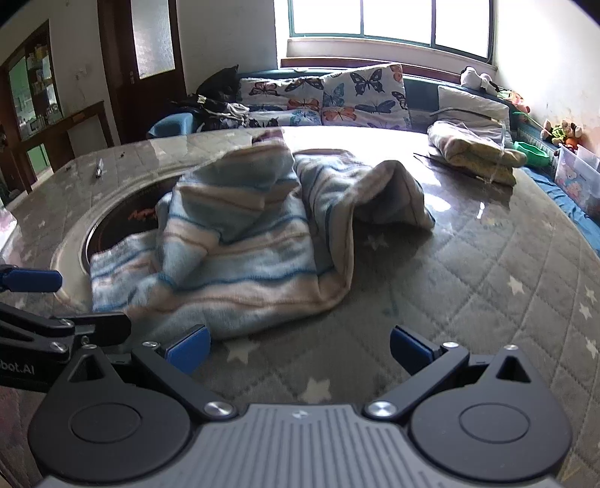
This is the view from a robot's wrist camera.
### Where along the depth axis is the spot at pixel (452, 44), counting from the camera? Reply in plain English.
1777 millimetres or so.

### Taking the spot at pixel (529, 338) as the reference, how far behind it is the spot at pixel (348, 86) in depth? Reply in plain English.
By about 1381 millimetres.

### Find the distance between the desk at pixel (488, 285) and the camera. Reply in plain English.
Approximately 205 millimetres.

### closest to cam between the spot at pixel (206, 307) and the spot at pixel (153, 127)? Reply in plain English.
The spot at pixel (206, 307) is closer.

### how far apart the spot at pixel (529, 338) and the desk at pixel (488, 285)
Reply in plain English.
Straight line: 63 millimetres.

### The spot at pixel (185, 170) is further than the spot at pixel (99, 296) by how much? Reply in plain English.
Looks like 213 millimetres.

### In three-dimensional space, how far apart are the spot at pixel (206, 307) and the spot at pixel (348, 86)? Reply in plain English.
That's roughly 1831 millimetres.

